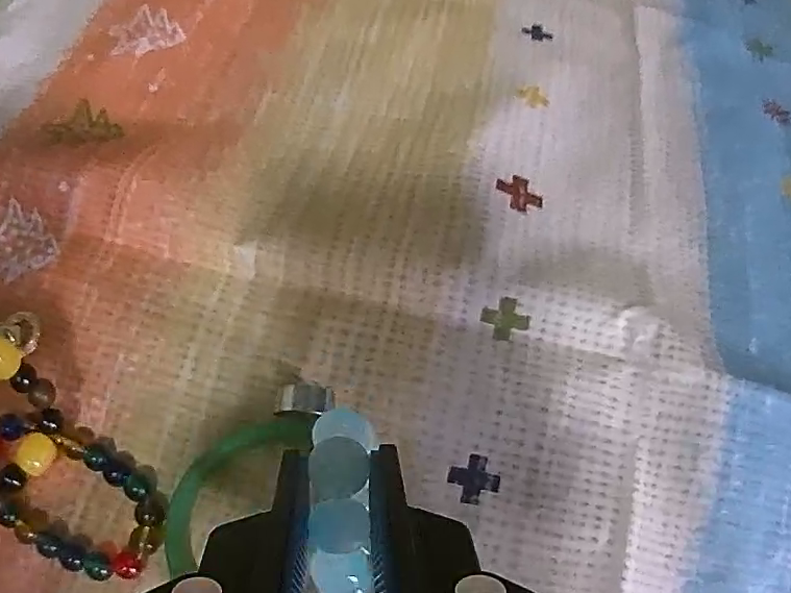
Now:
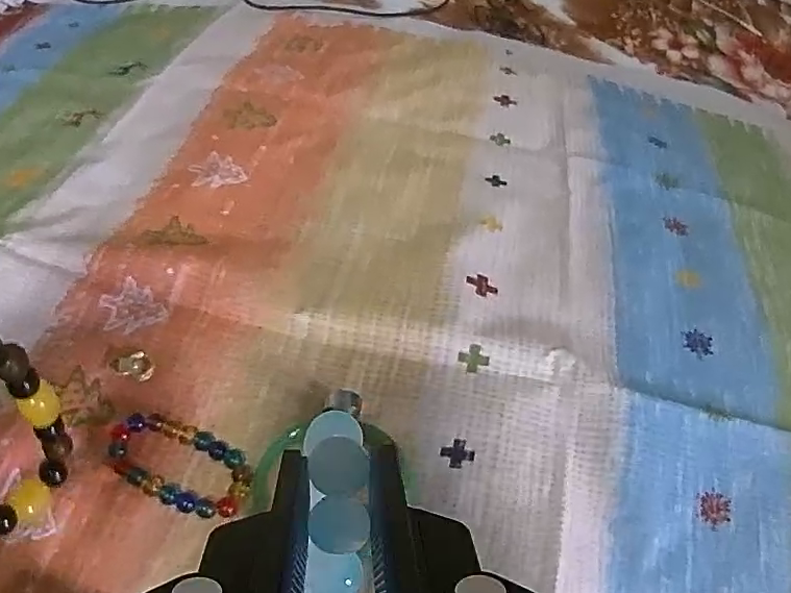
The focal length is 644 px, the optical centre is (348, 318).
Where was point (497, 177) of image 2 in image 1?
[540, 28]
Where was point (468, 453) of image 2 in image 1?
[490, 478]
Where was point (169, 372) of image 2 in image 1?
[58, 341]
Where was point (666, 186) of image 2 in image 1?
[759, 55]
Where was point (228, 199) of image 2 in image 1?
[158, 69]
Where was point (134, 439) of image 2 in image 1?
[8, 451]
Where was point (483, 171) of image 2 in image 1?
[519, 19]
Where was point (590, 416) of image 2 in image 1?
[674, 412]
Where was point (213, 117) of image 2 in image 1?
out of view
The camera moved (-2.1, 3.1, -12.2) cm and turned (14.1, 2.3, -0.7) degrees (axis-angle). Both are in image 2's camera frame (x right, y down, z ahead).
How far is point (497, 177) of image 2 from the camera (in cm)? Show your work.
Same point in image 1: (540, 28)
Lens distortion: too large to triangulate
Estimated depth ≈ 44.6 cm
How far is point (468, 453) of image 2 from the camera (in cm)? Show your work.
Same point in image 1: (490, 478)
Lens distortion: small
Corrected for the turn = (490, 478) rotated by (-14.1, -2.3, 0.7) degrees = (473, 661)
Shift in y = 661 − 453 = 208 px
Pixels from centre = 661 − 318 = 343 px
Depth = (focal length × move down − pixels from centre × move ahead) / shift = (644 × 3.1 − 343 × (-12.2)) / 208 = (1996.4 − (-4184.6)) / 208 = 6181 / 208 = 29.7 cm
